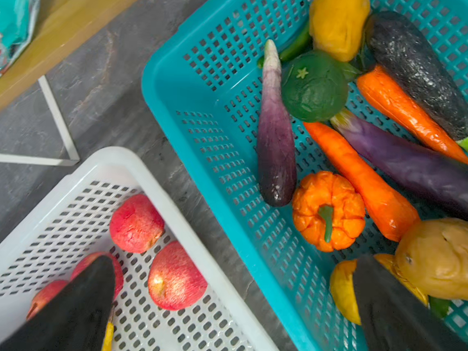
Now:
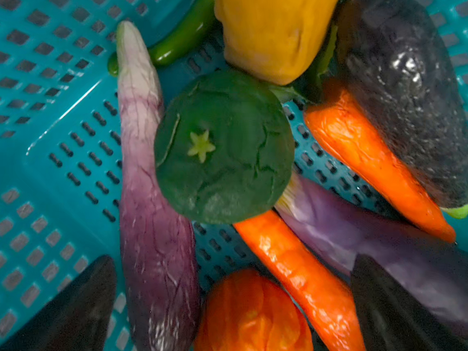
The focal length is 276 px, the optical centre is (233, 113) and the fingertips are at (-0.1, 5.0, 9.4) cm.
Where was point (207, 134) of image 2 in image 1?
[305, 68]
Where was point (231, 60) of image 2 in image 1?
[316, 47]
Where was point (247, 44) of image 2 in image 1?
[323, 38]
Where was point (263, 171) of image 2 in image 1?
[329, 80]
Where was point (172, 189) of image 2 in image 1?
[288, 92]
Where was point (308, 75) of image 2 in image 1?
[357, 59]
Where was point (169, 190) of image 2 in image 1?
[287, 94]
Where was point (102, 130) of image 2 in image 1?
[250, 94]
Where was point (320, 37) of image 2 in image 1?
[358, 36]
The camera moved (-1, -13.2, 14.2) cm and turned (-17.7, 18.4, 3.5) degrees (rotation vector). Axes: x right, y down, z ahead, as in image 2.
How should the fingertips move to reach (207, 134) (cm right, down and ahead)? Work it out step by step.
Same point in image 1: (305, 68)
Lens distortion: small
Without the rotation = (305, 68) rotated by (17.7, -18.4, -3.5) degrees = (211, -27)
Shift in y = -27 − 134 = -161 px
Pixels from centre = -27 − 113 = -140 px
Depth = (focal length × move down − pixels from centre × move ahead) ÷ shift = (276 × (-13.2) − (-140) × 14.2) ÷ (-161) = (-3643.2 − (-1988)) ÷ (-161) = -1655.2 ÷ (-161) = 10.3 cm
Right of the camera = (x − centre x) × depth ÷ focal length = (207 − 233) × 10.3 ÷ 276 = -1.0 cm
Down from the camera = (y − centre y) × depth ÷ focal length = (134 − 113) × 10.3 ÷ 276 = 0.8 cm
Offset = (right, down, depth) − fingertips = (-1.0, 0.8, 10.3) − (-0.1, 5.0, 9.4) = (-0.9, -4.2, 0.9) cm
Would the fingertips close on that exact spot? no
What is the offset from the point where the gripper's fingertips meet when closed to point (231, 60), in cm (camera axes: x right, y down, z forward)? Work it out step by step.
Same point in image 1: (316, 47)
Lens distortion: small, but non-square pixels can throw off triangulation
Depth ≈ 13.4 cm
Right of the camera = (x − centre x) × depth ÷ focal length = (231 − 233) × 13.4 ÷ 276 = -0.1 cm
Down from the camera = (y − centre y) × depth ÷ focal length = (60 − 113) × 13.4 ÷ 276 = -2.6 cm
Offset = (right, down, depth) − fingertips = (-0.1, -2.6, 13.4) − (-0.1, 5.0, 9.4) = (0.0, -7.6, 4.0) cm
Would the fingertips close on that exact spot? no
